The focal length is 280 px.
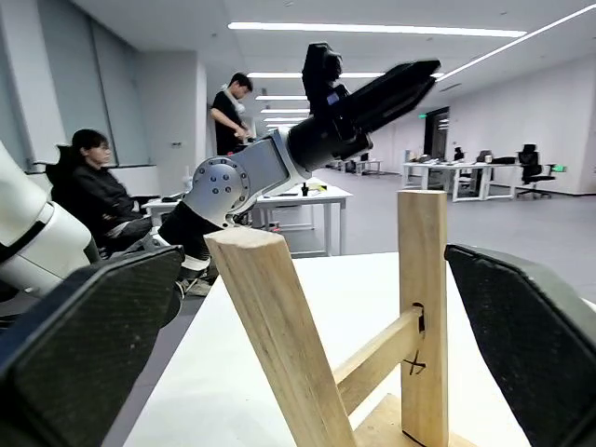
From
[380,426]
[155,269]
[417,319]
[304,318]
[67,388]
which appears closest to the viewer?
[67,388]

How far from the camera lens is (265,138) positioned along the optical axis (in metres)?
0.267

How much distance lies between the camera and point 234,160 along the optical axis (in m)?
0.274

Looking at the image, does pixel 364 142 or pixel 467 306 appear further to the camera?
pixel 364 142

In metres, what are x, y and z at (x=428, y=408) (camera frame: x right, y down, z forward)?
(0.099, 0.143, 0.237)

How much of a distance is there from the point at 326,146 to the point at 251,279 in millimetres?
176

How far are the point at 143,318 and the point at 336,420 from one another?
98 millimetres

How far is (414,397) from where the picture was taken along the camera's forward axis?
24.4cm

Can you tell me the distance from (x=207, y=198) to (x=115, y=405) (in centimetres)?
23.3

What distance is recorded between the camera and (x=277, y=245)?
104 mm

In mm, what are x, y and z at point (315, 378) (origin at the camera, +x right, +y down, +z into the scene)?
(2, 61, 122)

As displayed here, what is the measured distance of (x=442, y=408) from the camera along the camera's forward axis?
22.9 cm

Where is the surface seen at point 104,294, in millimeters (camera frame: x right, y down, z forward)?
(-45, 13, 62)

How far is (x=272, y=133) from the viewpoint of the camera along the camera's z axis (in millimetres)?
265

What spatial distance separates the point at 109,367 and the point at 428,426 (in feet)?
0.879

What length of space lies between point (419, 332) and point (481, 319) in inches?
5.97

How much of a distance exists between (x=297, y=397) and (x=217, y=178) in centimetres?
20.9

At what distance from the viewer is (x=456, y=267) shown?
92mm

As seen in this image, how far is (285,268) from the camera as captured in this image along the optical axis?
0.351 ft

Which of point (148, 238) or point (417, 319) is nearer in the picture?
point (417, 319)

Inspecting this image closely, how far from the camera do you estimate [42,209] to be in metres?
0.249

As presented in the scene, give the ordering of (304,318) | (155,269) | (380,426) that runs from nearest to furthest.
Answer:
1. (155,269)
2. (304,318)
3. (380,426)
